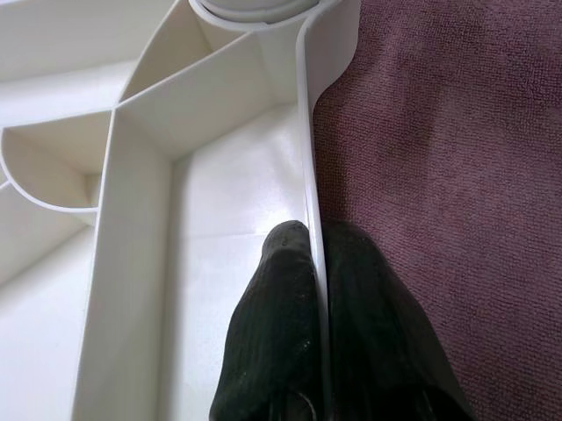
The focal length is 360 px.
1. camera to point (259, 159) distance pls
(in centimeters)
14.7 centimeters or so.
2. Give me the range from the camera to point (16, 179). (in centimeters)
It's about 14.0 centimeters away.
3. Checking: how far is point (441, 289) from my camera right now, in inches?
Looks like 4.7 inches.
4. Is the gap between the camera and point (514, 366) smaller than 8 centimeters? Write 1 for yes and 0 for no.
0
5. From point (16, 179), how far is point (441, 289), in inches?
The distance is about 6.5 inches.
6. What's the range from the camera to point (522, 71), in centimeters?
Estimated at 14.3 centimeters.
